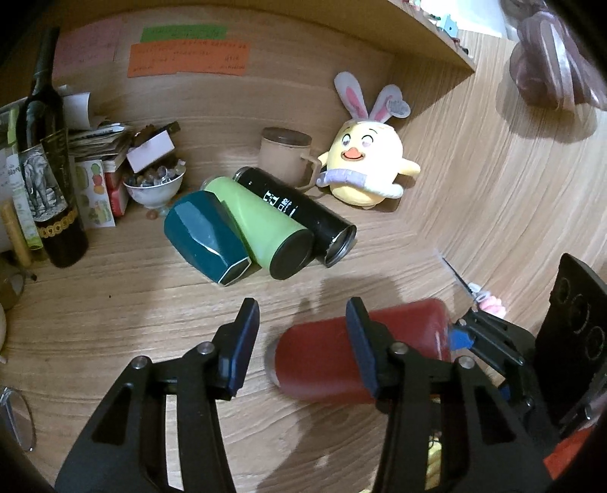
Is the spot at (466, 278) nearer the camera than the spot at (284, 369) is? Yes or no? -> No.
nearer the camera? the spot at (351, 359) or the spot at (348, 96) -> The spot at (351, 359).
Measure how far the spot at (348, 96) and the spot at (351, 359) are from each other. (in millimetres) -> About 468 millimetres.
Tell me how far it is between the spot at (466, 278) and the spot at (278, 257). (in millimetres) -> About 347 millimetres.
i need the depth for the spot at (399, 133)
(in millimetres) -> About 438 millimetres.
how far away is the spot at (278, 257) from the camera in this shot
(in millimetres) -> About 236 millimetres.
